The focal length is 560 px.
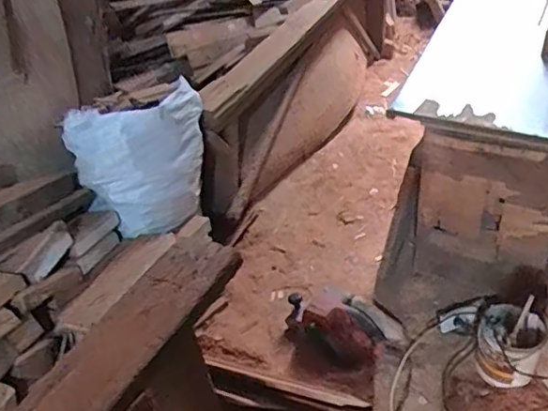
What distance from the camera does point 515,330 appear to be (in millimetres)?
1584

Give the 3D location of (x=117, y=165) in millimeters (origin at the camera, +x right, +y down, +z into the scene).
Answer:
(-441, -113, 1621)

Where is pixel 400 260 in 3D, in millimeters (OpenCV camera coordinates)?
(433, 188, 1902)

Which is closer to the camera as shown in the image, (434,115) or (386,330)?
(434,115)

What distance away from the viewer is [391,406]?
64.40 inches

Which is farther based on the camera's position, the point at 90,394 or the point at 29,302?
the point at 29,302

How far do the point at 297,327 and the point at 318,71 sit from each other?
4.043 ft

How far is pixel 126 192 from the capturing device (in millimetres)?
1718

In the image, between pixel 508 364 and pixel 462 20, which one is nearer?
pixel 508 364

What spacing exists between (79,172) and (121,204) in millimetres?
164

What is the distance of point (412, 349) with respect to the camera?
1758mm

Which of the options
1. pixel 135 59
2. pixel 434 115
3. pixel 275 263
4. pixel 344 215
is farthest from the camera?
pixel 344 215

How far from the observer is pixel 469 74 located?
1.64m

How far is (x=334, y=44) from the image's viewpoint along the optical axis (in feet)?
8.36

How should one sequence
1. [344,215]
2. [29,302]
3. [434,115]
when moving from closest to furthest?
[29,302], [434,115], [344,215]

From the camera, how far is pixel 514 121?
59.08 inches

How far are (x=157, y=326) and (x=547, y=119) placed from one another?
1171mm

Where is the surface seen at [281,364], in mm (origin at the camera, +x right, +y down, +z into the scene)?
(26, 504, 1780)

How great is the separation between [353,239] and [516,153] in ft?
2.99

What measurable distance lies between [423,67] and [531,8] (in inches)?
18.19

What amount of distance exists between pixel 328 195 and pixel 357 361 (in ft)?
3.17

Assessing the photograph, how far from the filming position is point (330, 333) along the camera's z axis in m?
1.77

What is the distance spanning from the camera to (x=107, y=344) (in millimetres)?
844
